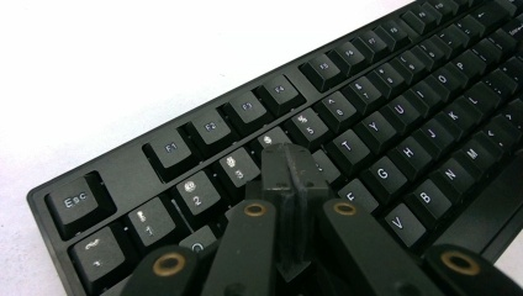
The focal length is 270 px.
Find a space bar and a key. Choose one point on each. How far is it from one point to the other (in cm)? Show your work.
Space bar: at (471, 233), depth ≈ 11.2 cm
Key: at (79, 201), depth ≈ 9.5 cm
Gap across the image ≈ 15.5 cm
Depth gap = 11.2 - 9.5 = 1.7 cm
Straight-line distance = √(gap across the image² + depth gap²) = √(15.5² + 1.7²) = 15.6 cm
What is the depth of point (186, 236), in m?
0.10
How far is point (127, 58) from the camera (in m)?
0.15
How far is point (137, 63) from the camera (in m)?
0.15
